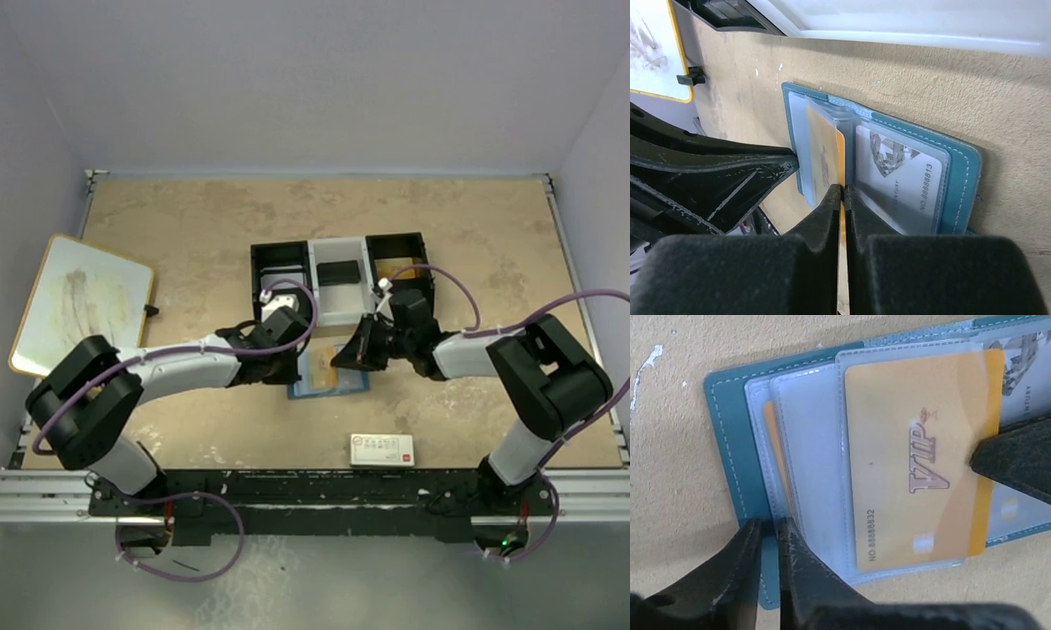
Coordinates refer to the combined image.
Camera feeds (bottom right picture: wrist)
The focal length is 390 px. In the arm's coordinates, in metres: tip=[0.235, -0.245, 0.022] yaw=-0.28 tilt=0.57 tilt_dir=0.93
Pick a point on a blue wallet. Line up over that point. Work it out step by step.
Blue wallet: pixel (728, 443)
Spot straight below the gripper: (768, 524)
Error right in the image ≈ -0.014 m
Error up in the image ≈ 0.032 m
Image right, in the arm's axes = (cos(yaw), sin(yaw)) = (cos(-0.28), sin(-0.28)) = (0.961, -0.276)
Image up, in the arm's axes = (-sin(yaw), cos(yaw)) = (0.276, 0.961)
Move = error right × image right + error up × image up = -0.014 × (0.961, -0.276) + 0.032 × (0.276, 0.961) = (-0.005, 0.035) m
New position = tip + move = (0.235, -0.245) + (-0.005, 0.035) = (0.230, -0.210) m
Distance to move = √((-0.005)² + 0.035²) = 0.035 m
Lined up before moving (within 0.02 m)? 0.035 ≥ 0.02, so no
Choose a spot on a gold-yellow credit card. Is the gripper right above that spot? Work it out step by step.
Gold-yellow credit card: pixel (916, 469)
Spot straight below the gripper: (768, 524)
Error right in the image ≈ 0.053 m
Error up in the image ≈ 0.022 m
Image right, in the arm's axes = (cos(yaw), sin(yaw)) = (cos(-0.28), sin(-0.28)) = (0.961, -0.276)
Image up, in the arm's axes = (-sin(yaw), cos(yaw)) = (0.276, 0.961)
Move = error right × image right + error up × image up = 0.053 × (0.961, -0.276) + 0.022 × (0.276, 0.961) = (0.057, 0.007) m
New position = tip + move = (0.235, -0.245) + (0.057, 0.007) = (0.292, -0.238) m
Distance to move = √(0.057² + 0.007²) = 0.057 m
Lined up (within 0.02 m)? 0.057 ≥ 0.02, so no
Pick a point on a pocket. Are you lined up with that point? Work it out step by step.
Pocket: pixel (1043, 343)
Spot straight below the gripper: (768, 524)
Error right in the image ≈ 0.112 m
Error up in the image ≈ 0.067 m
Image right, in the arm's axes = (cos(yaw), sin(yaw)) = (cos(-0.28), sin(-0.28)) = (0.961, -0.276)
Image up, in the arm's axes = (-sin(yaw), cos(yaw)) = (0.276, 0.961)
Move = error right × image right + error up × image up = 0.112 × (0.961, -0.276) + 0.067 × (0.276, 0.961) = (0.126, 0.033) m
New position = tip + move = (0.235, -0.245) + (0.126, 0.033) = (0.361, -0.212) m
Distance to move = √(0.126² + 0.033²) = 0.130 m
Lined up (within 0.02 m)? 0.130 ≥ 0.02, so no
